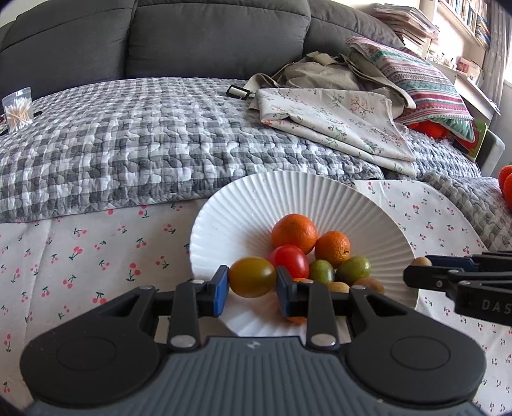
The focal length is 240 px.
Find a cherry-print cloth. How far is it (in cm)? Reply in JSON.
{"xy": [61, 268], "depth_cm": 18.1}
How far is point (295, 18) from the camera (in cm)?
59.2
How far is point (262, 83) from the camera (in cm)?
55.9
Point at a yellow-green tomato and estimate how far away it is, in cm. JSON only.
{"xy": [251, 276], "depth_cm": 13.9}
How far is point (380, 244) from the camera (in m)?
0.228
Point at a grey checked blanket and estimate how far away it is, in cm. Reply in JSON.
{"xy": [146, 140], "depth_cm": 26.5}
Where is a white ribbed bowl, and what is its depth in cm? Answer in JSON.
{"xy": [232, 228], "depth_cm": 22.2}
